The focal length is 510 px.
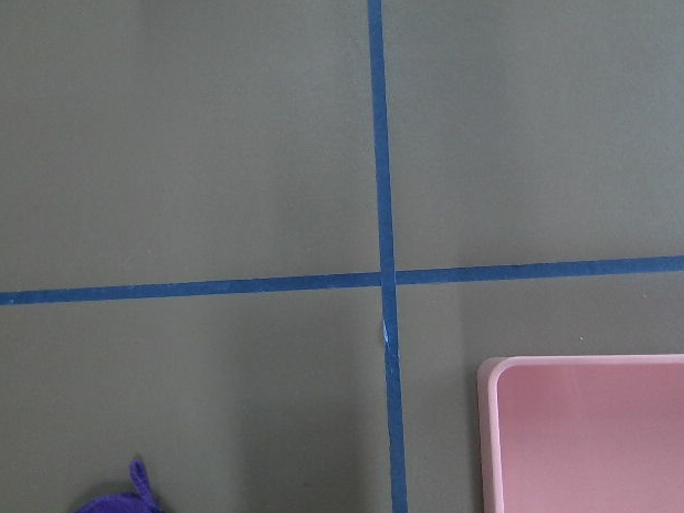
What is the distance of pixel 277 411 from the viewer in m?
0.360

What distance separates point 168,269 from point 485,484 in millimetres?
265

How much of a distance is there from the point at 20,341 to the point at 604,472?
42.5cm

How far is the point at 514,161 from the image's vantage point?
360 mm

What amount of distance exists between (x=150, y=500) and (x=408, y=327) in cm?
21.7

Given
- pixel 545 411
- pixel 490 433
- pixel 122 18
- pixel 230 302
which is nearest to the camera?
pixel 490 433

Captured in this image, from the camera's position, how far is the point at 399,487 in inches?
13.62

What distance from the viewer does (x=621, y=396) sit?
0.334 meters

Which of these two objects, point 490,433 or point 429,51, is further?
point 429,51

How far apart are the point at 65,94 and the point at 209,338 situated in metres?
0.227

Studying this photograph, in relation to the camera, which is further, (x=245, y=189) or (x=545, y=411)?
(x=245, y=189)

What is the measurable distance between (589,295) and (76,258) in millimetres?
372

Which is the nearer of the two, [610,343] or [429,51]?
[610,343]

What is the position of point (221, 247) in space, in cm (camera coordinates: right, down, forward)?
(-8.9, -0.7, 37.7)

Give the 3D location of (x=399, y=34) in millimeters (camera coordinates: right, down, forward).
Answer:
(43, -164, 378)

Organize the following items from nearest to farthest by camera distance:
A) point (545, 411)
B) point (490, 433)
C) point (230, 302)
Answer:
point (490, 433) < point (545, 411) < point (230, 302)

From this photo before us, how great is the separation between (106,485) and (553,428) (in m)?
0.315

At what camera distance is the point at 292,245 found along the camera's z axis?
37.1 centimetres

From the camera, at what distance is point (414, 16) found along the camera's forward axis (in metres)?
0.378

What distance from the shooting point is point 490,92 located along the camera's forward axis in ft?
1.203

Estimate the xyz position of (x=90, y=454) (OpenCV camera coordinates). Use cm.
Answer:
(-18.4, 14.5, 37.2)

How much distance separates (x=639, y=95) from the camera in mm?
355

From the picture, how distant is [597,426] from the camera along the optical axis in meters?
0.334
